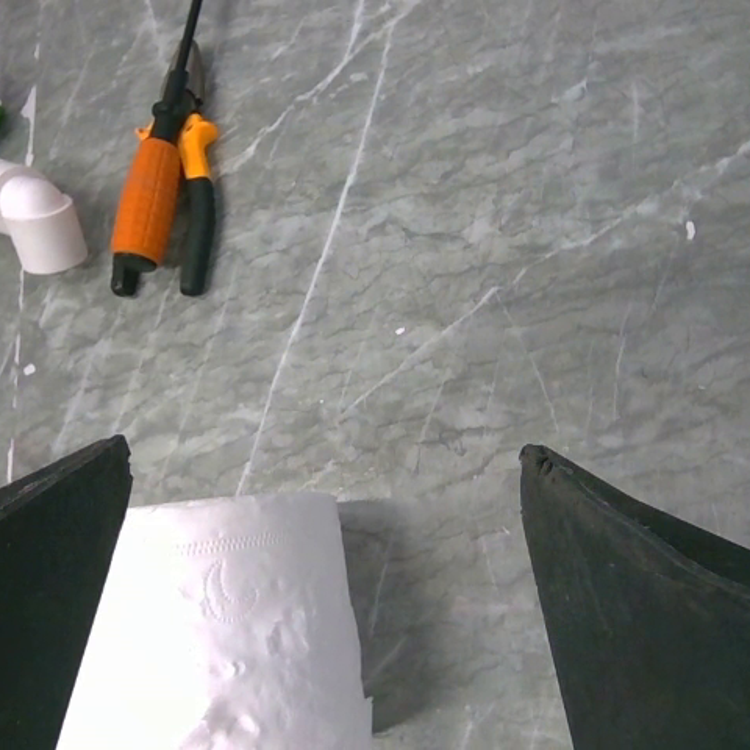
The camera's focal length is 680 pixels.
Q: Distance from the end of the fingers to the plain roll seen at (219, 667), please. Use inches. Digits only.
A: 4
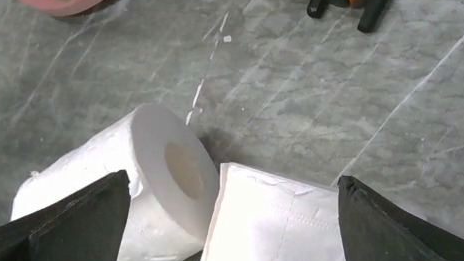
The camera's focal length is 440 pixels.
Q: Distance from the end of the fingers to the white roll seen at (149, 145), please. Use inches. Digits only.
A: 5
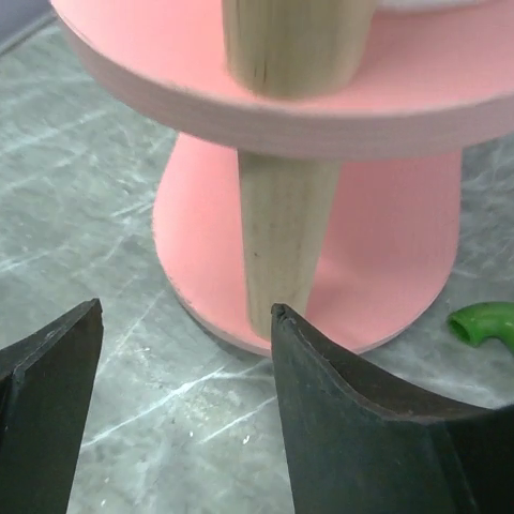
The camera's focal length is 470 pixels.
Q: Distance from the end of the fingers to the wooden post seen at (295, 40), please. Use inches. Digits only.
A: 3
